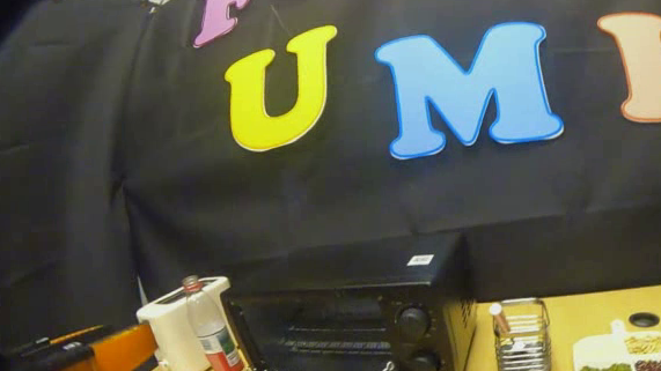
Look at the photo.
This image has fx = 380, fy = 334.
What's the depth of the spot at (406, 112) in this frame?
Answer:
about 75.4cm
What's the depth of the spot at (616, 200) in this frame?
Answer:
about 55.4cm
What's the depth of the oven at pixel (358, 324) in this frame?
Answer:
about 56.7cm
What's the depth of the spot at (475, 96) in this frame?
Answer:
about 68.9cm
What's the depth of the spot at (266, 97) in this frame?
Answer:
about 91.1cm
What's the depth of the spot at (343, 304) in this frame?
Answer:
about 41.8cm
